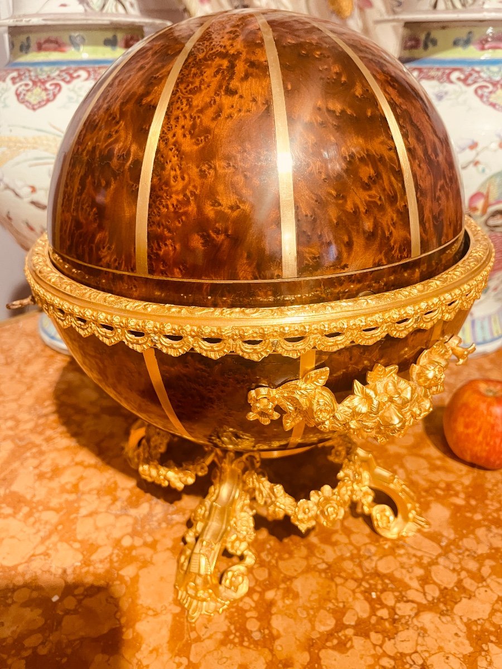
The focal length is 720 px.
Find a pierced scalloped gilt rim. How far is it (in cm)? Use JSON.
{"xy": [260, 322], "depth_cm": 55.1}
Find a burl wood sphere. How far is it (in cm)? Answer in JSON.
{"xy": [250, 197], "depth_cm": 54.6}
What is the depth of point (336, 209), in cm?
55.6
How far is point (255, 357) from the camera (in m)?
0.56
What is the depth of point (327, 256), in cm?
55.8
